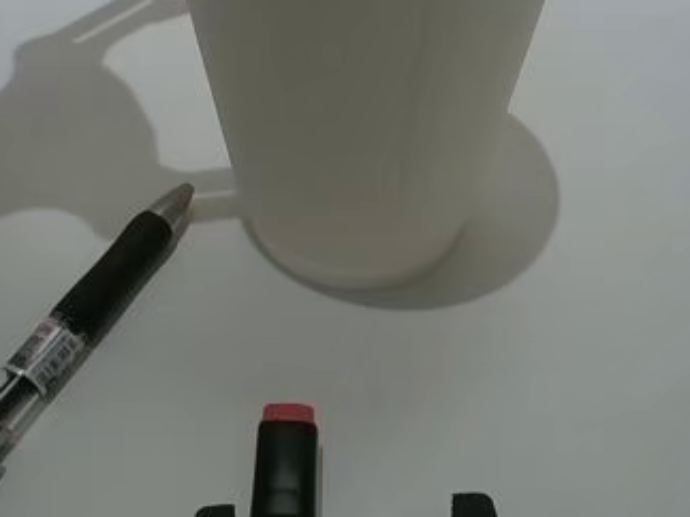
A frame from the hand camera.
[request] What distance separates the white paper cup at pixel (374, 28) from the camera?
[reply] 14.3cm
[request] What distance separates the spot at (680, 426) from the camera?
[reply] 20.5cm
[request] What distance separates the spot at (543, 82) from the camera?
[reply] 28.1cm
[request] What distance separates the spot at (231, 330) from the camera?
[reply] 21.7cm
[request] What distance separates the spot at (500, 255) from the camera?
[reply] 23.5cm
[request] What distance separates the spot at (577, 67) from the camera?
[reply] 28.7cm
